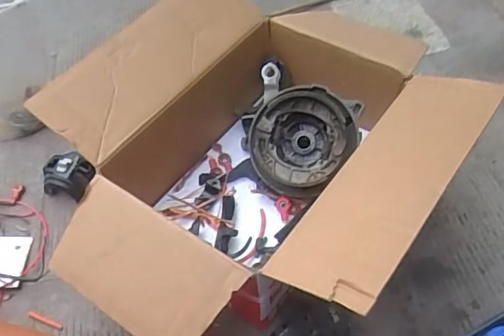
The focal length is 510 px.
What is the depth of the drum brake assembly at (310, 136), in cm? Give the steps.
Edges: (335, 95), (264, 184)
Physical size ≈ 13.4 cm
Size in the image = √((335 - 264)² + (184 - 95)²) = 114 px
Depth = focal length × physical size / size in the image = 510 × 13.4 / 114 = 59.9 cm
